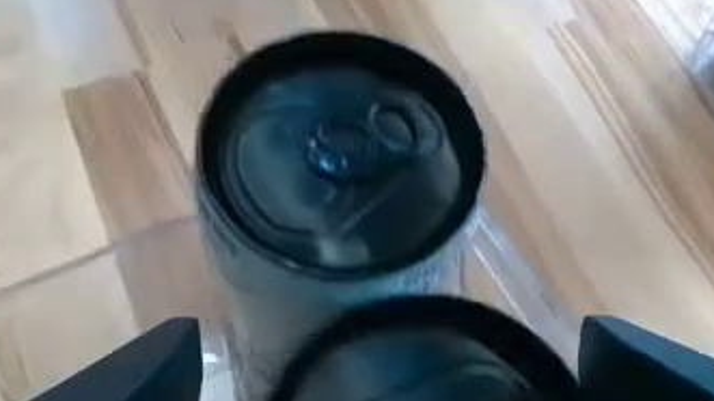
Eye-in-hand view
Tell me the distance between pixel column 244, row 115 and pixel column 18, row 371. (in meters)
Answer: 0.186 m
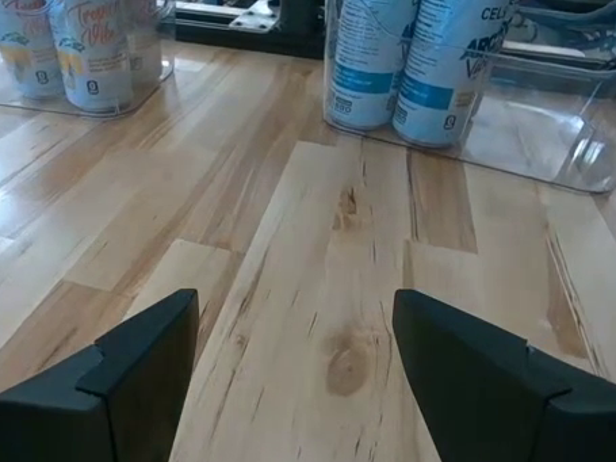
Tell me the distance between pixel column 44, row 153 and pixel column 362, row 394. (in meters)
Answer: 0.279 m
